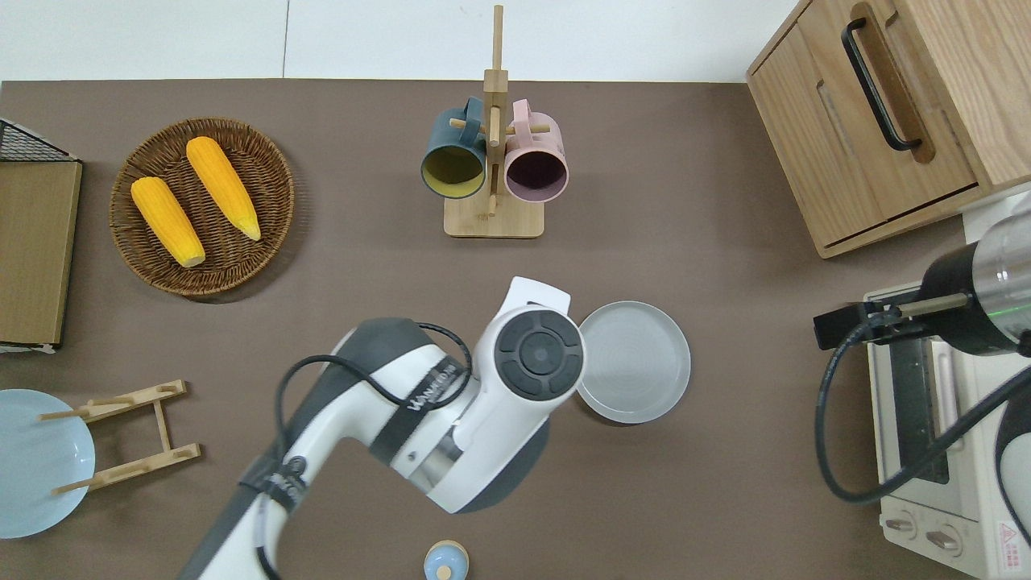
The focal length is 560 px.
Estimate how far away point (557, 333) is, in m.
0.414
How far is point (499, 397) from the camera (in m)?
0.401
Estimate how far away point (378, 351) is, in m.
0.424
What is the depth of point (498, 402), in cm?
40.3
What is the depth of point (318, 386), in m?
0.416
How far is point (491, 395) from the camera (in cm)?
40.4
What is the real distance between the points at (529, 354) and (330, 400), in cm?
15.1
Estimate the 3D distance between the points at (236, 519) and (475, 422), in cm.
16.7
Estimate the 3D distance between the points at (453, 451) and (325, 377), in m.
0.111
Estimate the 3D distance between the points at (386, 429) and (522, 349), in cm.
12.1
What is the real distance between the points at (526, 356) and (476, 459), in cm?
8.7
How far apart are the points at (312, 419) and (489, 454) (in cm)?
13.1
